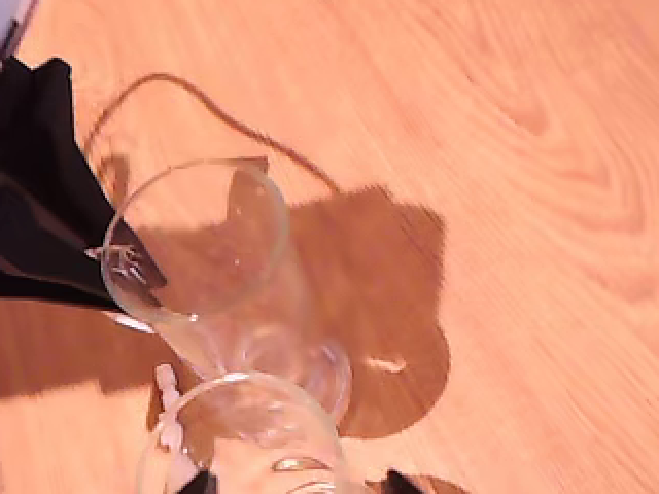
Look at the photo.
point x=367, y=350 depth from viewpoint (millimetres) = 390
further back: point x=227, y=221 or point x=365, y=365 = point x=365, y=365
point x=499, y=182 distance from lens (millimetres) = 412
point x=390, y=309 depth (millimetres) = 396
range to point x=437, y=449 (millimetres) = 365
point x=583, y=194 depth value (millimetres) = 400
